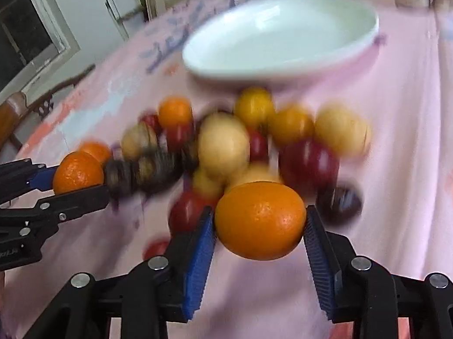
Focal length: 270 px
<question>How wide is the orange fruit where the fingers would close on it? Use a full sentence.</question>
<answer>From the image, the width of the orange fruit is estimated at 3.9 cm.</answer>
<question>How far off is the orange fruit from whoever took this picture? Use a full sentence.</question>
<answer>The orange fruit has a depth from the camera of 10.2 cm.</answer>
